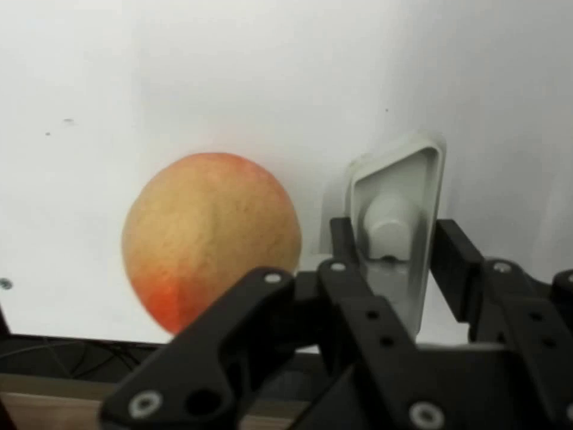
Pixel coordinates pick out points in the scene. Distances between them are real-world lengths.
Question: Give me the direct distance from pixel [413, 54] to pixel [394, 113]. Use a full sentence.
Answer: The actual distance between pixel [413, 54] and pixel [394, 113] is close to 25 mm.

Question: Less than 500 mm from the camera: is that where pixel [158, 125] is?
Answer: yes

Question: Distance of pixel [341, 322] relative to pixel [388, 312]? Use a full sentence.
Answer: A straight line from pixel [388, 312] to pixel [341, 322] would be 11 mm long.

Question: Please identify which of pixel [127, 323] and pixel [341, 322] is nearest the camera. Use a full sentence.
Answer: Between pixel [127, 323] and pixel [341, 322], the one closer to the camera is pixel [341, 322].

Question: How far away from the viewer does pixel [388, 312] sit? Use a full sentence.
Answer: Measured from the camera, pixel [388, 312] is 96 mm away.

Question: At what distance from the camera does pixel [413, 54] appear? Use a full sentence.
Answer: Along the camera's viewing axis, pixel [413, 54] is 176 mm out.

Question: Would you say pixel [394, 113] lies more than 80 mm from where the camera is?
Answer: yes

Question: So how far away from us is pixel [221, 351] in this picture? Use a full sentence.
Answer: Pixel [221, 351] is at a depth of 92 mm.

